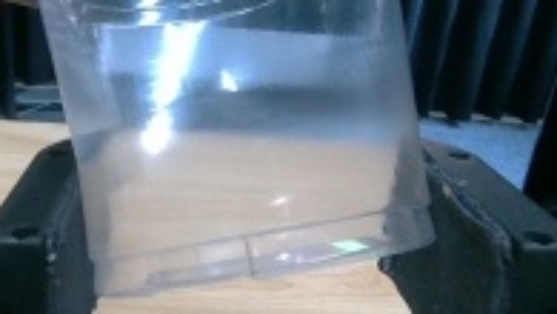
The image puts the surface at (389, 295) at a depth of 0.33 m.
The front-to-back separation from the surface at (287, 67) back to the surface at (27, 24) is 2.01 m.
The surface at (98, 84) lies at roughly 0.08 m from the camera.
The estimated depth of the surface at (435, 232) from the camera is 0.09 m.
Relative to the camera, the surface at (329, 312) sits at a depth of 0.31 m.
